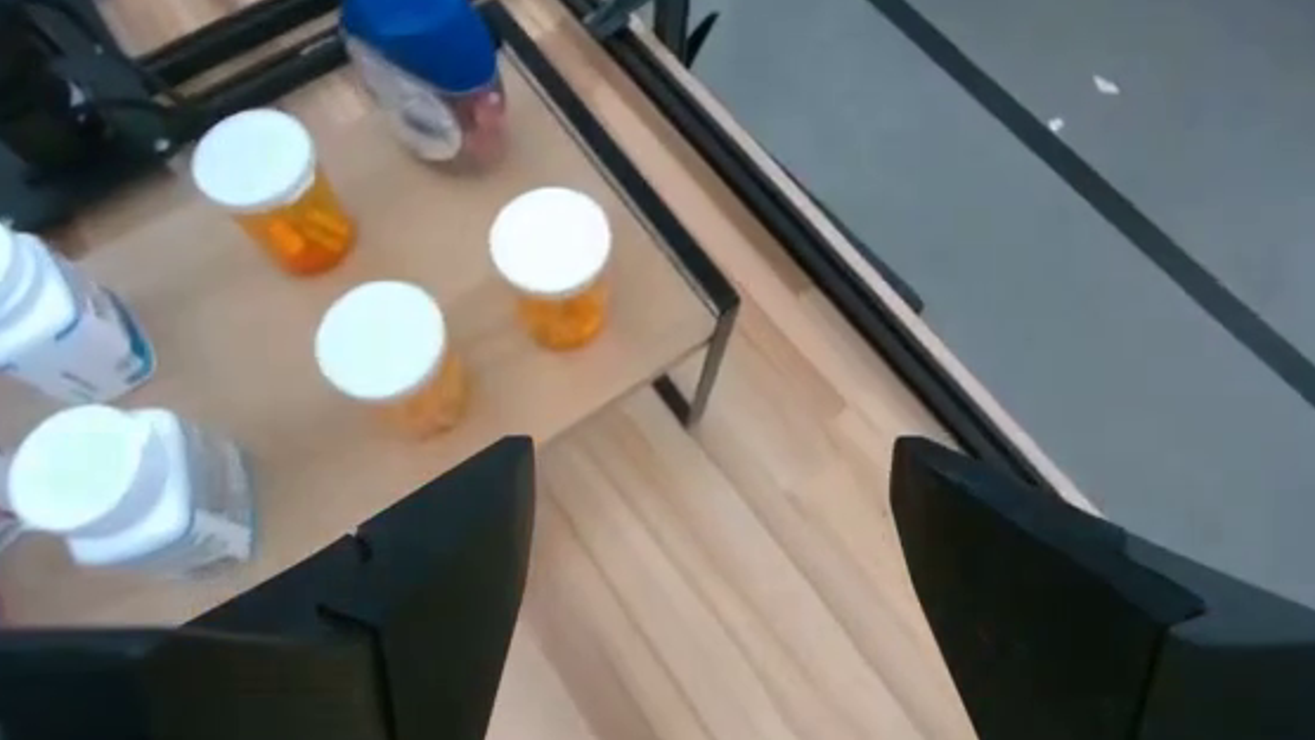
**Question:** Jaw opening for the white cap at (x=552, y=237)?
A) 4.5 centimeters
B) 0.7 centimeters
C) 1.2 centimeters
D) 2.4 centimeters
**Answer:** A)

